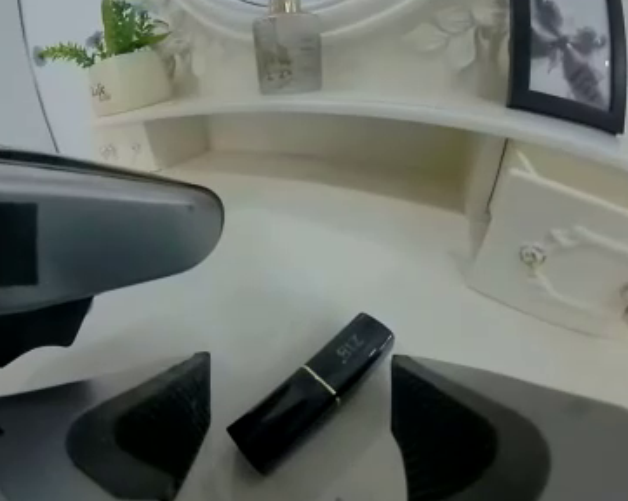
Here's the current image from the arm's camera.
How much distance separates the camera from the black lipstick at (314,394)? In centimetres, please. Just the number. 9
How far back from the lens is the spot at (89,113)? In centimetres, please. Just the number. 29
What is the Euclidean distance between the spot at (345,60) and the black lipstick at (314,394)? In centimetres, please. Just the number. 31
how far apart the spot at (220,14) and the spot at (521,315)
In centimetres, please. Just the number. 44
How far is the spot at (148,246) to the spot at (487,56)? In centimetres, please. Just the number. 32
